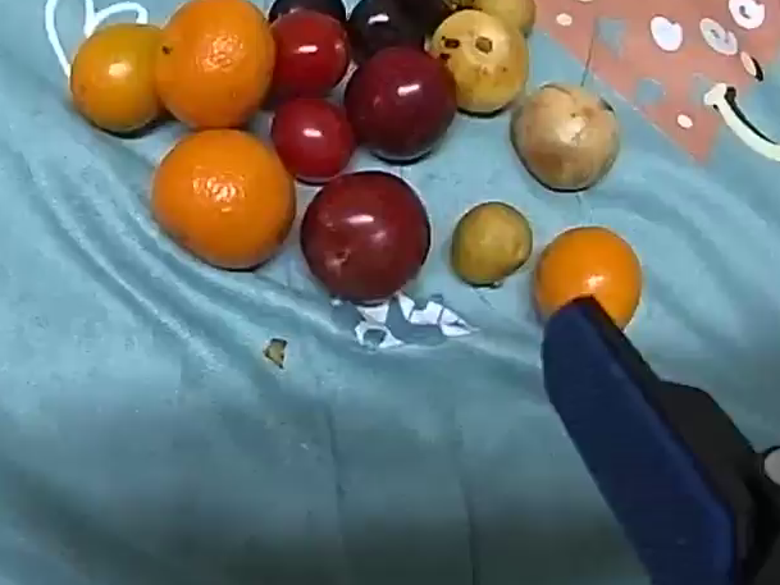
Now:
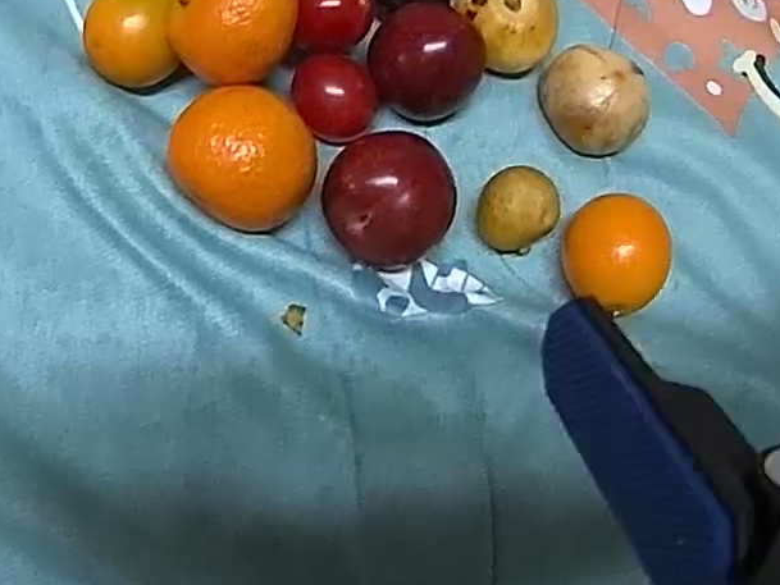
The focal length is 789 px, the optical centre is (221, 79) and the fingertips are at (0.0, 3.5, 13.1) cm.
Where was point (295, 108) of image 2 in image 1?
[274, 150]
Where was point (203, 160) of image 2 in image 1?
[186, 201]
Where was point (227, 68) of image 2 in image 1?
[209, 113]
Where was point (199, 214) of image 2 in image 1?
[183, 253]
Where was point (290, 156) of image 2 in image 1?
[270, 197]
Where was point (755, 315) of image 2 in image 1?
[728, 340]
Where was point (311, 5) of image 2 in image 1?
[289, 51]
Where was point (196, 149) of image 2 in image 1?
[180, 190]
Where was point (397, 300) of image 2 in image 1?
[375, 333]
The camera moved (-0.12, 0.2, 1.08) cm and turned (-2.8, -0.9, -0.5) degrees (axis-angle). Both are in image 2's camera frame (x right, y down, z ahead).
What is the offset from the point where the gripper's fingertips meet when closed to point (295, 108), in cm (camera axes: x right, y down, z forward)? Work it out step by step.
Match in image 1: (274, 150)
Lens distortion: small
With the camera's turn undone = (274, 150) rotated by (2.8, 0.9, 0.5) degrees = (286, 112)
Disparity in x = 286 - 295 = -9 px, too small to triangulate
Estimated depth: about 26.2 cm
Right of the camera = (x - centre x) * depth / focal length = (295 - 221) * 26.2 / 789 = 2.5 cm
Down from the camera = (y - centre y) * depth / focal length = (108 - 79) * 26.2 / 789 = 1.0 cm
Offset = (right, down, depth) - fingertips = (2.5, 1.0, 26.2) - (0.0, 3.5, 13.1) = (2.5, -2.5, 13.1) cm
Would closing now pinch that exact spot? no
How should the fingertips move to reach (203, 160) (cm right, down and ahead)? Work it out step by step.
Match in image 1: (186, 201)
Lens distortion: small
With the camera's turn undone = (186, 201) rotated by (2.8, 0.9, 0.5) degrees = (198, 161)
Disparity in x = 198 - 203 = -5 px, too small to triangulate
Estimated depth: about 23.0 cm
Right of the camera = (x - centre x) * depth / focal length = (203 - 221) * 23.0 / 789 = -0.5 cm
Down from the camera = (y - centre y) * depth / focal length = (160 - 79) * 23.0 / 789 = 2.4 cm
Offset = (right, down, depth) - fingertips = (-0.5, 2.4, 23.0) - (0.0, 3.5, 13.1) = (-0.5, -1.1, 9.9) cm
Would closing now pinch that exact spot? no
